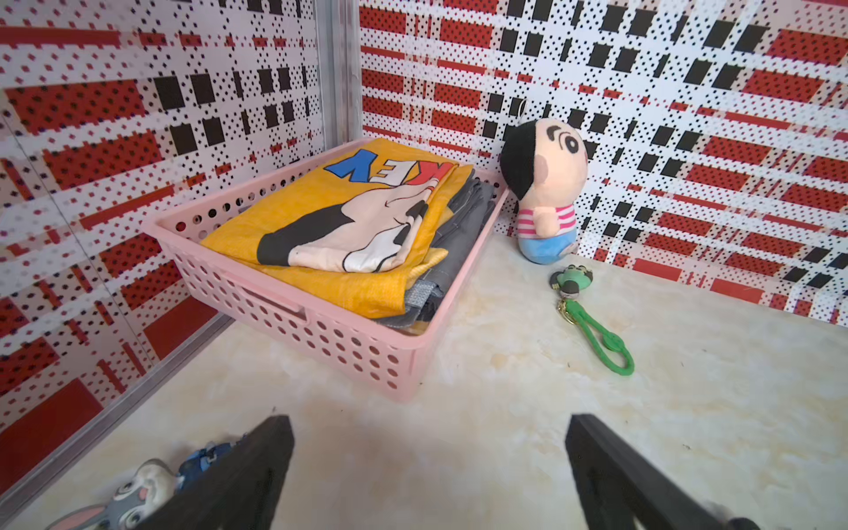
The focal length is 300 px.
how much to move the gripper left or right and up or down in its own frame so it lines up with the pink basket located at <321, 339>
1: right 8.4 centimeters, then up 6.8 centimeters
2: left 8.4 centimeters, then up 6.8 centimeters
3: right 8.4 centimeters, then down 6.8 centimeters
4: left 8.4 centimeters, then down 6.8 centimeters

4

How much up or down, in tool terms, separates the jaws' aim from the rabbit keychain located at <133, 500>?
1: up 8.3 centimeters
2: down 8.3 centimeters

2

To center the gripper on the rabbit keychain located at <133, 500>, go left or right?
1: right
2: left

2

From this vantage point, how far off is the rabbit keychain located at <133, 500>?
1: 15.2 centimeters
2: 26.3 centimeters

1

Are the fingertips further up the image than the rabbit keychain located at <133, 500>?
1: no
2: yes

2

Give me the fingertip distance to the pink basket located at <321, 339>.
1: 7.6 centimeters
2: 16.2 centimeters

2

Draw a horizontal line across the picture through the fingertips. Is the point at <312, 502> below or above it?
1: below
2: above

1

